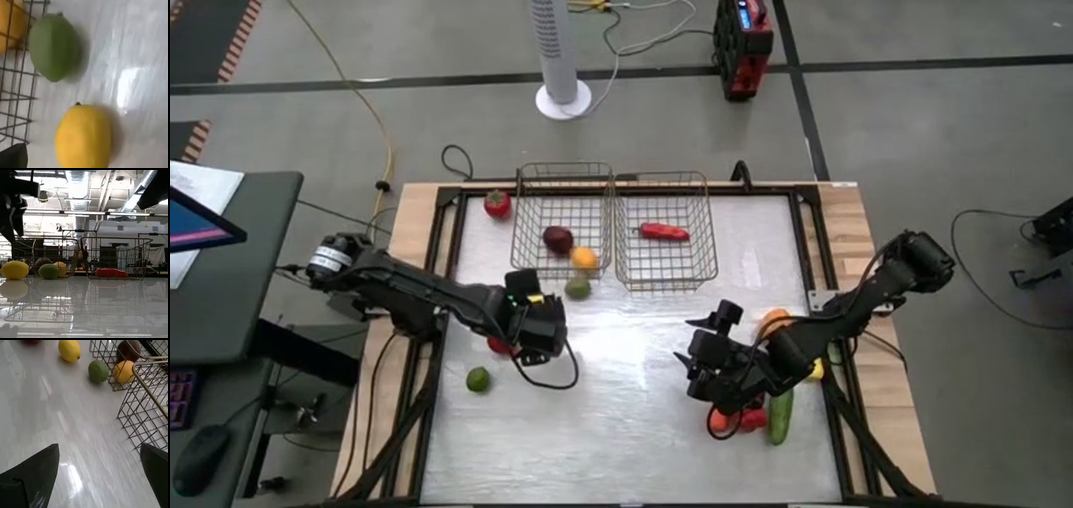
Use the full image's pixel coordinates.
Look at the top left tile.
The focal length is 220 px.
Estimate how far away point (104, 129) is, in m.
0.180
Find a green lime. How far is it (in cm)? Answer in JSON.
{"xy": [53, 47], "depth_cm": 17.9}
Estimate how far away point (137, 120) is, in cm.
20.4
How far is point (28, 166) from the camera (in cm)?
25.3
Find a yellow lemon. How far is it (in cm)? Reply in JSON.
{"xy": [83, 142], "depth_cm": 17.1}
